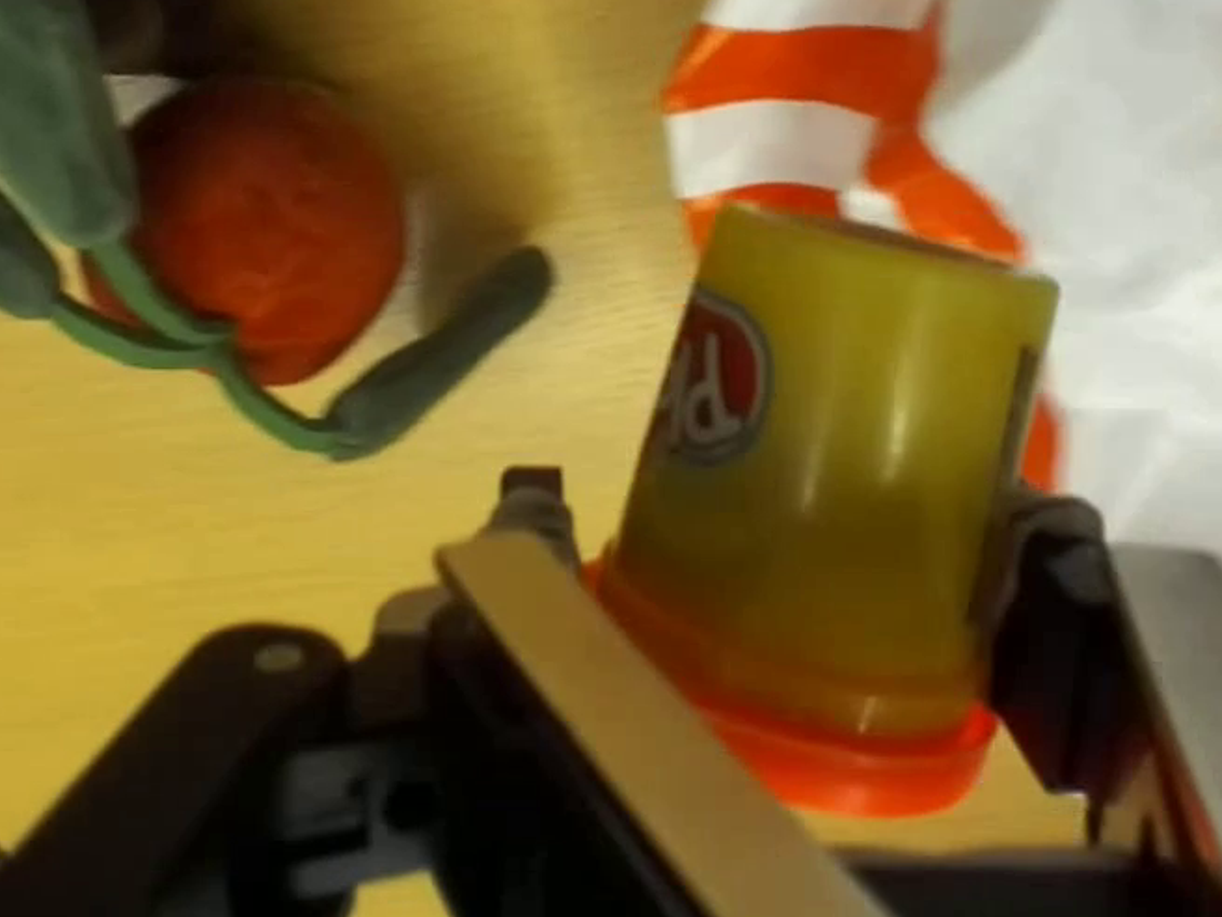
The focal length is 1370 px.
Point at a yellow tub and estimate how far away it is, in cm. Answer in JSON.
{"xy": [833, 481], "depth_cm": 13.7}
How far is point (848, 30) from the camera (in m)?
0.278
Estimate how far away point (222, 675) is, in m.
0.113
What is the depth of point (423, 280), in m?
0.401
